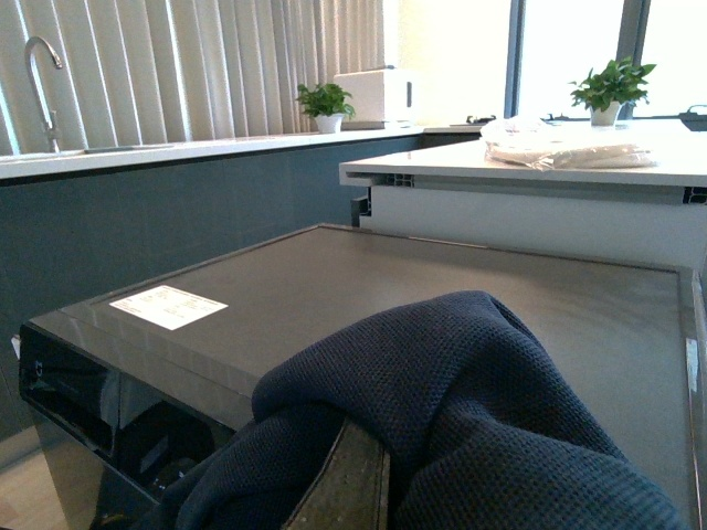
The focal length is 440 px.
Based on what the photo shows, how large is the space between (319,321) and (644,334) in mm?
314

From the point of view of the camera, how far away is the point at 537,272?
0.577m

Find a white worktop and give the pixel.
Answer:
(464, 161)

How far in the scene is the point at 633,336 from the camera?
1.341 ft

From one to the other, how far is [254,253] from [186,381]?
37.5 centimetres

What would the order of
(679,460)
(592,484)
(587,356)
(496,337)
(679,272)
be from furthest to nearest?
(679,272)
(587,356)
(679,460)
(496,337)
(592,484)

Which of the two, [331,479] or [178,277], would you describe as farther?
[178,277]

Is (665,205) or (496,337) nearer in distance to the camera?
(496,337)

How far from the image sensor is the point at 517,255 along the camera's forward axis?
0.644 meters

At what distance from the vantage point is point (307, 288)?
0.552 m

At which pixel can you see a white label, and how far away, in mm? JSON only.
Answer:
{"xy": [168, 306], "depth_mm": 491}

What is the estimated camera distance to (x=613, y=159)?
24.43 inches

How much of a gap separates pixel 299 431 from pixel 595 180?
63.4cm

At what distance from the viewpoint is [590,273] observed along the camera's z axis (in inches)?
22.21

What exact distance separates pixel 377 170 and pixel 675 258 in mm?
469

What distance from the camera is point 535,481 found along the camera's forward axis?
0.200 ft

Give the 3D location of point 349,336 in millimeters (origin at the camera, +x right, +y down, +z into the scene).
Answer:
(-1, 13, 86)

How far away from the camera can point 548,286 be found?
0.532 metres

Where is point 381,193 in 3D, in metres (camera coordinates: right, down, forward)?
(0.051, -0.140, 0.808)
